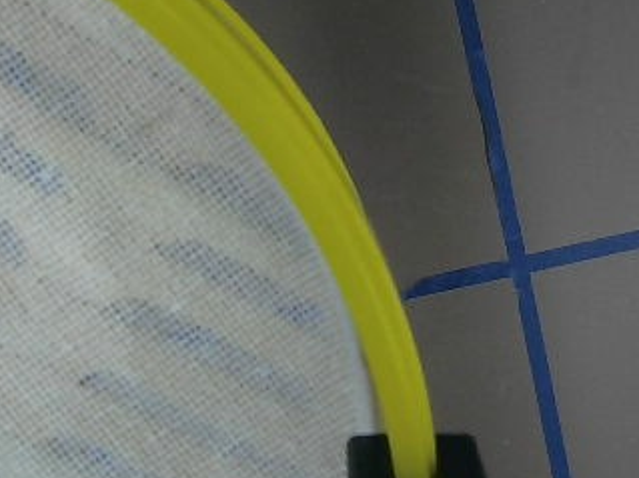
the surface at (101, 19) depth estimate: 7.0 inches.
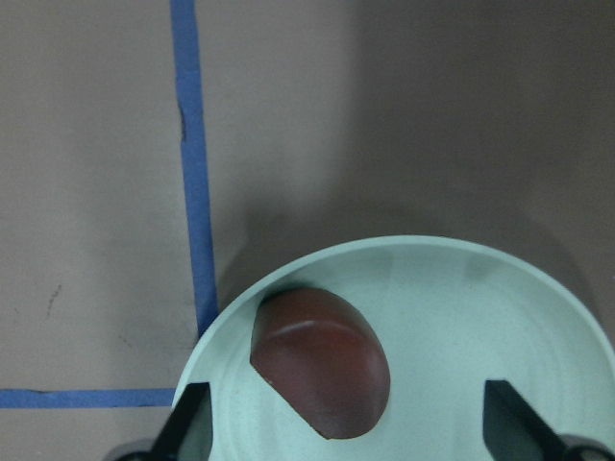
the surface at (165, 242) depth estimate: 7.7 inches.
